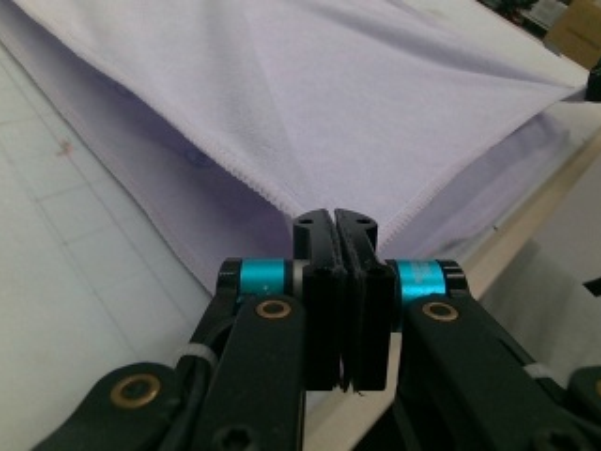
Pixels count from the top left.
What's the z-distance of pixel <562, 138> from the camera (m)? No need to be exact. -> 0.35
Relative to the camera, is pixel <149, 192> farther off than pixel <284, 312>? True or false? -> True
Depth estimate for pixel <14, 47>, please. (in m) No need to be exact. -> 0.21
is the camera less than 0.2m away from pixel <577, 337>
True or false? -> False
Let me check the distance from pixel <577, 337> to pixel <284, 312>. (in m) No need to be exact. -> 0.40
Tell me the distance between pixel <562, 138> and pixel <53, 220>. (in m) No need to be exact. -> 0.38
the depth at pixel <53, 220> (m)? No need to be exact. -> 0.15
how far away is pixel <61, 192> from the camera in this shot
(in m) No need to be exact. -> 0.16
